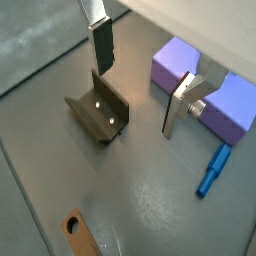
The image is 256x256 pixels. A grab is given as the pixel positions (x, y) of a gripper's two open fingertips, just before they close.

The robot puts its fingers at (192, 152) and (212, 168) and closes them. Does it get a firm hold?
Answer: No

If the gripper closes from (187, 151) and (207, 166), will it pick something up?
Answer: No

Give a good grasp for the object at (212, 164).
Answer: [[202, 162], [222, 182]]

